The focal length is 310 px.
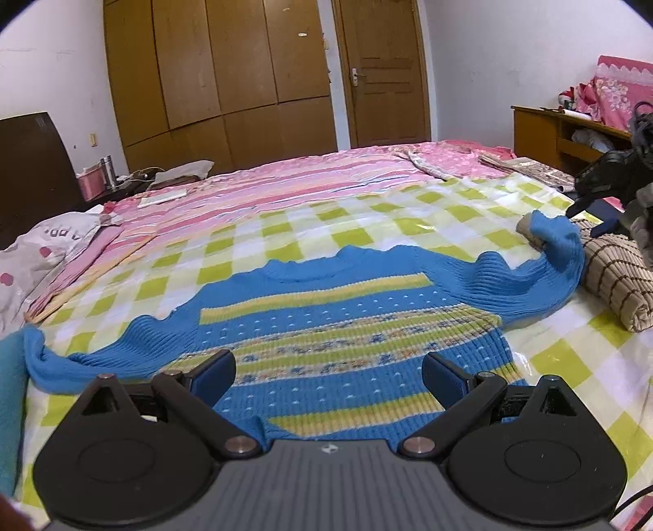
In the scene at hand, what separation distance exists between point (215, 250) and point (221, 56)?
200.1 cm

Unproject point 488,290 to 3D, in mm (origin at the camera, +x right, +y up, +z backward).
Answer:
(177, -8, -306)

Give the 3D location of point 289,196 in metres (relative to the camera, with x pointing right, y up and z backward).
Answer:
(-0.099, 0.221, -0.747)

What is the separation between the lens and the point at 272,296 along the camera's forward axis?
0.356 metres

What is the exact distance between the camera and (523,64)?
1.393 metres

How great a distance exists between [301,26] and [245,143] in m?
1.036

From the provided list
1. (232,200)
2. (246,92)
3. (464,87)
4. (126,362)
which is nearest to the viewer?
(126,362)

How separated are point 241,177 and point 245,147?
115.6cm

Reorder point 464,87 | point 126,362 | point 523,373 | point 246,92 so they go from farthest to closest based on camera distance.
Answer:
point 464,87, point 246,92, point 126,362, point 523,373

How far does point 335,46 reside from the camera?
2.169 metres

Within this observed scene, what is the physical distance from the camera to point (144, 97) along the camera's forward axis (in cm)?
162.5

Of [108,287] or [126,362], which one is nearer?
[126,362]

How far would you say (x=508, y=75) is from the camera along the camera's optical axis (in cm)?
158.6

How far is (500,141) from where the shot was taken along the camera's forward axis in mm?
1975

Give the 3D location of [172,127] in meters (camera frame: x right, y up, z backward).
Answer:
(-1.153, 1.154, -1.813)

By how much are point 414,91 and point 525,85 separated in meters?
1.306

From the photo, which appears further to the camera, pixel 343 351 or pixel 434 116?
pixel 434 116

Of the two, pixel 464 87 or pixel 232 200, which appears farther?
pixel 464 87

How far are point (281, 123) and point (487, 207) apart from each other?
6.322 feet

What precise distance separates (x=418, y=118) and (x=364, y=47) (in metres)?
0.934

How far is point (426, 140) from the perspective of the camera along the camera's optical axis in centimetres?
285.1

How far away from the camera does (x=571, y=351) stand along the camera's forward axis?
232 mm

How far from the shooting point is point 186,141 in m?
1.900
